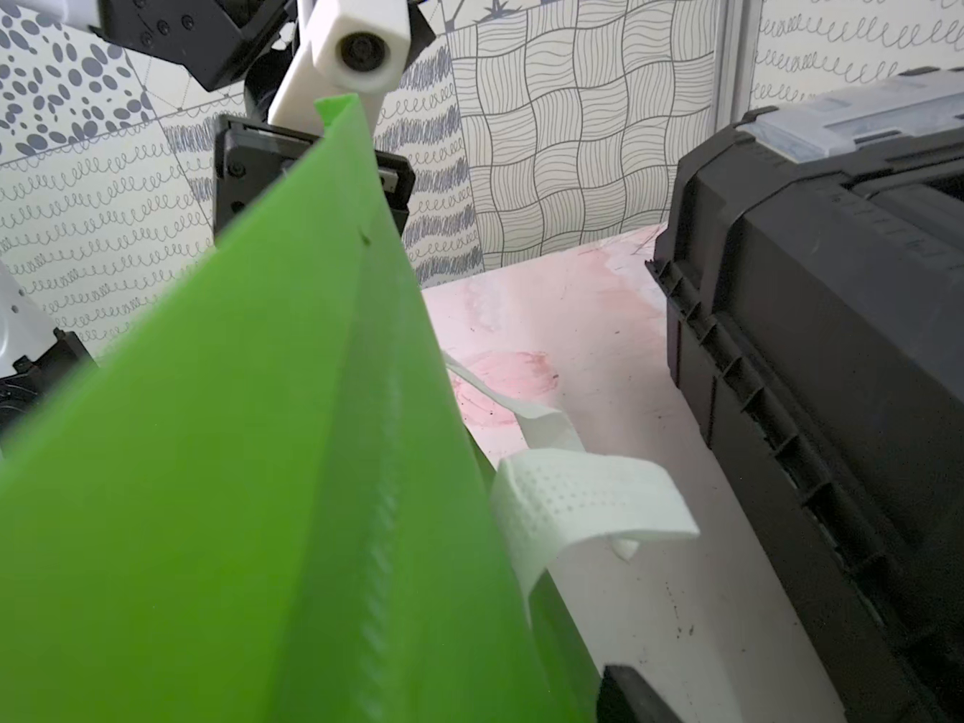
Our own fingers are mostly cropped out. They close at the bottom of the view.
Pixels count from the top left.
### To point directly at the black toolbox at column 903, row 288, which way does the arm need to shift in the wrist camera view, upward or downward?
up

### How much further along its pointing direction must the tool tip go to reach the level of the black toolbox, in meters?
0.107

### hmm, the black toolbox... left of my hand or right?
right

